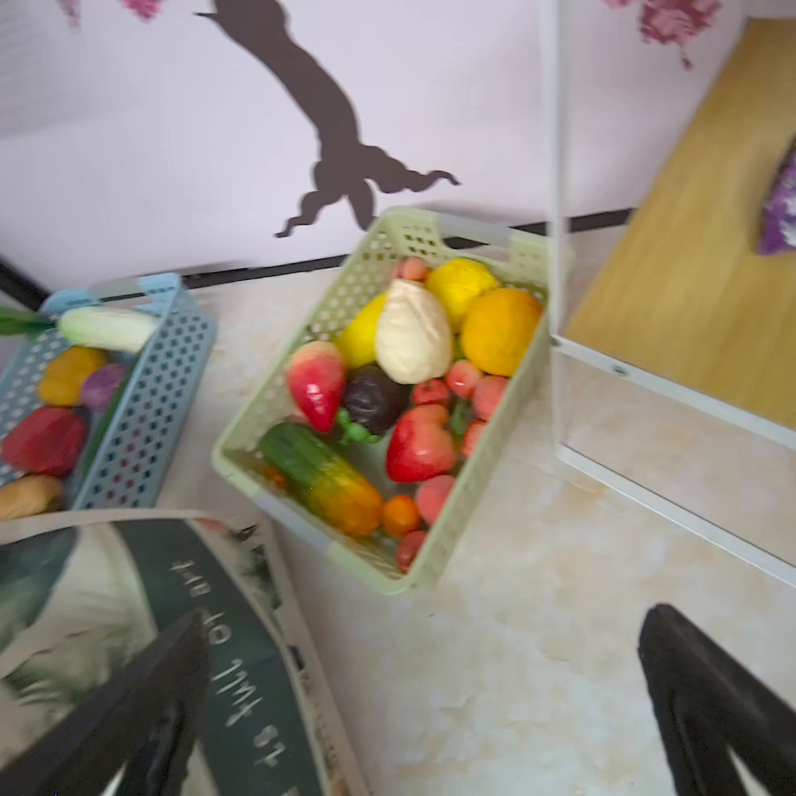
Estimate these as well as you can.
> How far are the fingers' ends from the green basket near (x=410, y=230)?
~403 mm
